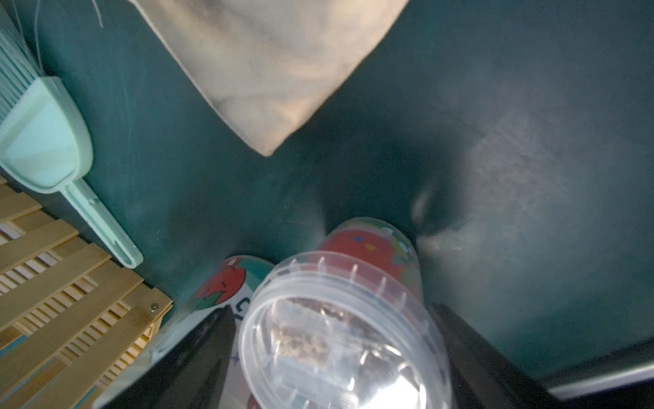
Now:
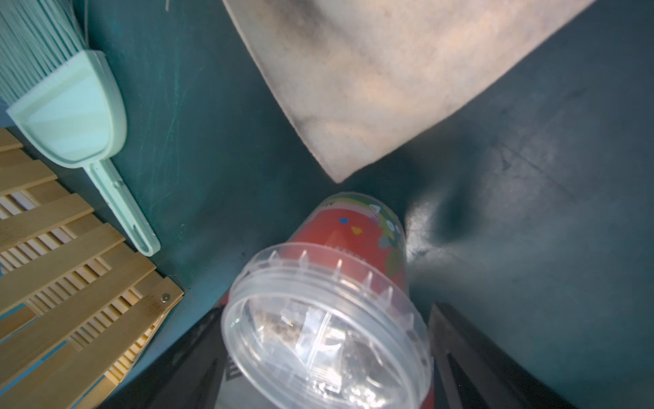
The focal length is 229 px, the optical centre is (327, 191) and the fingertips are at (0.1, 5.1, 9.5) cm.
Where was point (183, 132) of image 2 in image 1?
[140, 140]
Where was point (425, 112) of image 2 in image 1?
[327, 75]
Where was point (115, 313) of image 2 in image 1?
[104, 326]
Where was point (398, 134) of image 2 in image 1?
[306, 99]
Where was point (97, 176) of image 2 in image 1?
[73, 197]
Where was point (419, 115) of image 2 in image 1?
[321, 78]
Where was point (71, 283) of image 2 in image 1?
[58, 302]
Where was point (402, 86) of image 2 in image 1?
[303, 55]
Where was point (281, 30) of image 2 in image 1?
[193, 24]
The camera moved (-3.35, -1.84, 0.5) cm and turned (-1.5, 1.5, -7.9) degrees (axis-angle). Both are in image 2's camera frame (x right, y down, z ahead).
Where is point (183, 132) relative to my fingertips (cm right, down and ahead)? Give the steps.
Same point in image 1: (140, 140)
Lens distortion: small
Without the rotation = (140, 140) rotated by (1.5, -1.5, 7.9) degrees = (138, 106)
Disparity in x = 138 - 183 = -45 px
Pixels from centre = 138 - 327 = -189 px
Depth = (focal length · move right - pixels from centre · move ahead) / disparity = (229 · (-3.35) - (-189) · 0.5) / (-45) = (-767.15 - (-94.5)) / (-45) = -672.65 / (-45) = 14.9 cm
Right of the camera ≈ -9.4 cm
Down from the camera ≈ -3.6 cm
From the fingertips = (right, down, depth) - fingertips = (-9.4, -3.6, 14.9) - (0.1, 5.1, 9.5) = (-9.5, -8.7, 5.4) cm
Would the fingertips close on that exact spot? no
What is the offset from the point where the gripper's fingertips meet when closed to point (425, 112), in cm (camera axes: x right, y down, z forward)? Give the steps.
Same point in image 1: (327, 75)
Lens distortion: small
Without the rotation = (327, 75) rotated by (1.5, -1.5, 7.9) degrees = (338, 68)
Disparity in x = 338 - 425 = -87 px
Pixels from centre = 338 - 327 = 11 px
Depth = (focal length · move right - pixels from centre · move ahead) / disparity = (229 · (-3.35) - 11 · 0.5) / (-87) = (-767.15 - 5.5) / (-87) = -772.65 / (-87) = 8.9 cm
Right of the camera ≈ 3.8 cm
Down from the camera ≈ -2.8 cm
From the fingertips = (right, down, depth) - fingertips = (3.8, -2.8, 8.9) - (0.1, 5.1, 9.5) = (3.7, -7.9, -0.6) cm
Would the fingertips close on that exact spot? no
